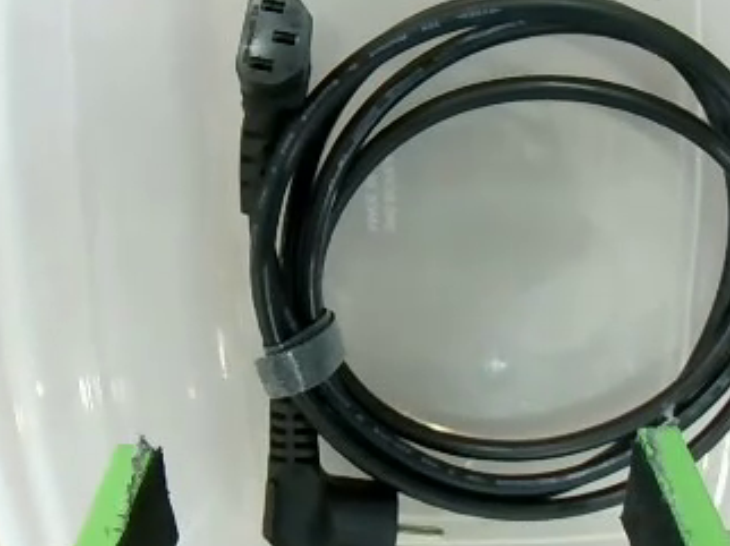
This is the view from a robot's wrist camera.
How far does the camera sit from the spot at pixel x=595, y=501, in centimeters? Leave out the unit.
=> 23.0
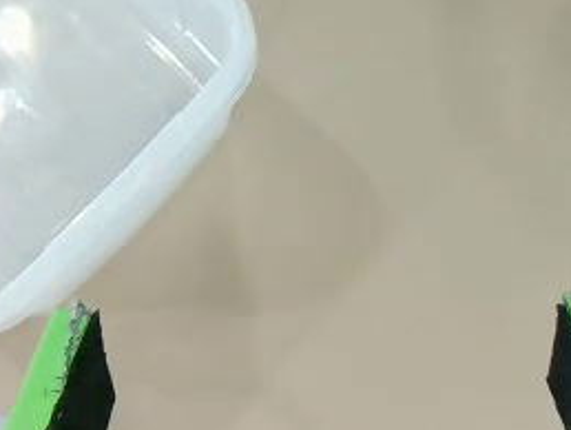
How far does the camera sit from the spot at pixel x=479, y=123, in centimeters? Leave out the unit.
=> 46.6
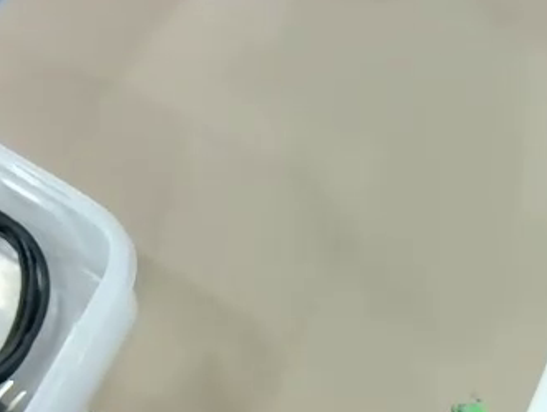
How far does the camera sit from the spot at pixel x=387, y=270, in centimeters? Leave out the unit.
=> 42.8
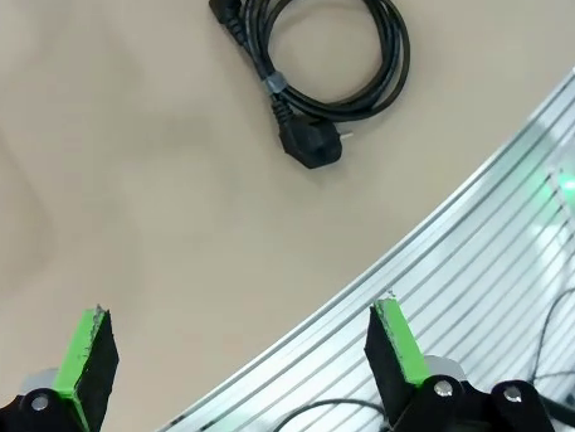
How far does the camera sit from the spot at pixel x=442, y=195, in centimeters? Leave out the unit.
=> 42.3
